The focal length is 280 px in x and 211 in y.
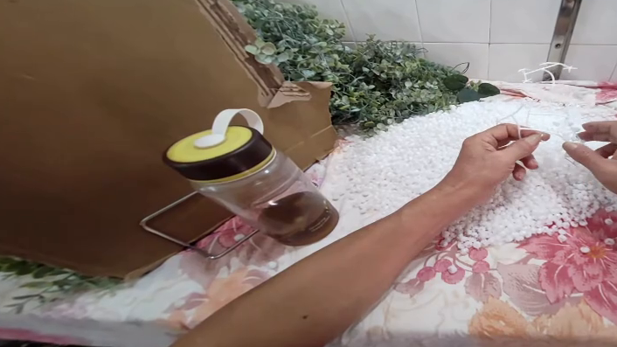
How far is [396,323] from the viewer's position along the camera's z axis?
287mm

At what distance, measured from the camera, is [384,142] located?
0.454 meters

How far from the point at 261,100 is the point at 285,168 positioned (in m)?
0.145

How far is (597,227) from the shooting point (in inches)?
9.21

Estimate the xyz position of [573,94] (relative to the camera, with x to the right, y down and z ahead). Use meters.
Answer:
(0.487, -0.208, 0.398)

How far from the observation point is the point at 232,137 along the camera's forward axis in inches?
11.78

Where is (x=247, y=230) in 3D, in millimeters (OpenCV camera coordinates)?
(-61, 90, 457)

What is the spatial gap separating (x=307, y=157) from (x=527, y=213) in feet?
1.131

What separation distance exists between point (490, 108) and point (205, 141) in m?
0.376

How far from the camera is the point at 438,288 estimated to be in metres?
0.284

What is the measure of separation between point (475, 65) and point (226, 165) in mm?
538

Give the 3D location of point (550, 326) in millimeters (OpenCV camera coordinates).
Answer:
(195, 189, 208)

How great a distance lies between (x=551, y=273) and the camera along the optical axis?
0.767ft

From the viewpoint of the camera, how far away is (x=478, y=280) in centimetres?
26.8

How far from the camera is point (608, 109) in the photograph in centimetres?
34.5

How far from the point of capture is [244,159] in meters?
0.298

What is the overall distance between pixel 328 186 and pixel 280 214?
0.087 metres

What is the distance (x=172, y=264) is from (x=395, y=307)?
0.880 feet
